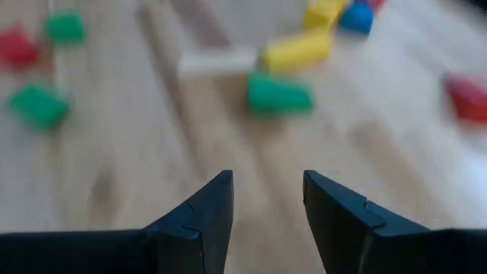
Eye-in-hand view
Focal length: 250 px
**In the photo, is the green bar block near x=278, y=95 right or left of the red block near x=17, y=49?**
Right

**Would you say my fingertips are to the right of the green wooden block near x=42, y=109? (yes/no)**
Yes

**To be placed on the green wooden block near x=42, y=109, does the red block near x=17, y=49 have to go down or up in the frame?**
Down

